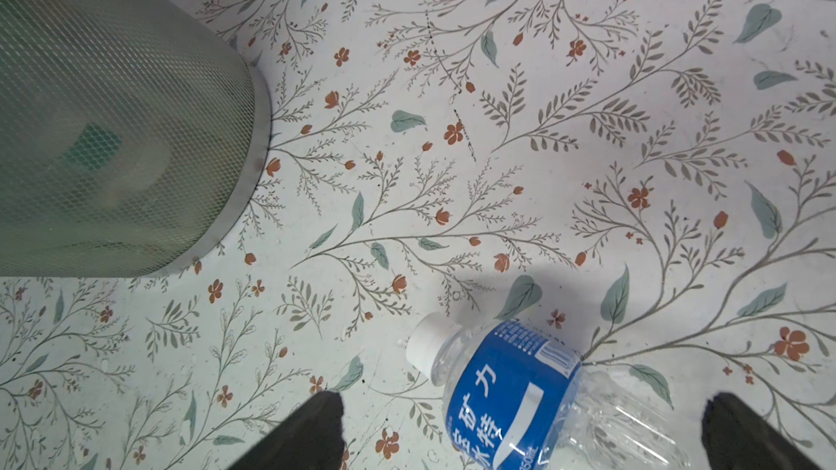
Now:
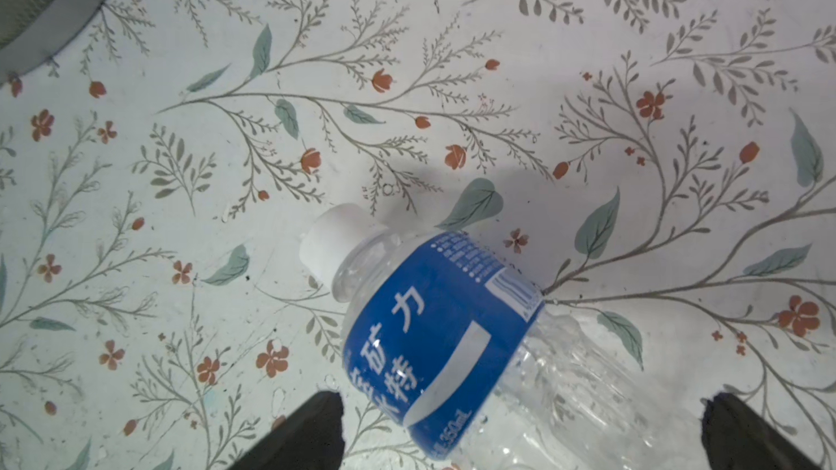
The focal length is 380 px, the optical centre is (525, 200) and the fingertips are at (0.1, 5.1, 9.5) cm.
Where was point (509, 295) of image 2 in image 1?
[552, 360]
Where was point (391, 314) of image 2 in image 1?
[475, 385]
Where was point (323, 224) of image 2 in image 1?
[420, 331]
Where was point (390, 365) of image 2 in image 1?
[479, 422]
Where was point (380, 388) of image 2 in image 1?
[474, 440]
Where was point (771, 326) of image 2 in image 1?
[770, 356]
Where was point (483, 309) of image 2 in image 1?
[535, 373]
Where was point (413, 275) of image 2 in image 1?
[485, 357]
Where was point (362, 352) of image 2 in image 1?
[459, 416]
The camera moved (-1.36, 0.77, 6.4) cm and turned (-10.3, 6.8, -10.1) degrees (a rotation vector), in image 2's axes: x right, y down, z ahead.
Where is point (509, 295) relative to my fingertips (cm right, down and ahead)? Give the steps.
In image 1: (552, 360)
Lens distortion: small, but non-square pixels can throw off triangulation
Depth by eye ≈ 13.0 cm
Right of the camera ≈ -0.6 cm
Down from the camera ≈ 3.0 cm
From the fingertips = (right, down, depth) - fingertips = (-0.6, 3.0, 13.0) - (0.1, 5.1, 9.5) = (-0.7, -2.1, 3.5) cm
Would closing now pinch that exact spot? no
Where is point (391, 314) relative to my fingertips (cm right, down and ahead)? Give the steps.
In image 1: (475, 385)
Lens distortion: small, but non-square pixels can throw off triangulation
Depth by eye ≈ 11.9 cm
Right of the camera ≈ -4.2 cm
Down from the camera ≈ 3.3 cm
From the fingertips = (right, down, depth) - fingertips = (-4.2, 3.3, 11.9) - (0.1, 5.1, 9.5) = (-4.3, -1.8, 2.4) cm
Would closing now pinch that exact spot? no
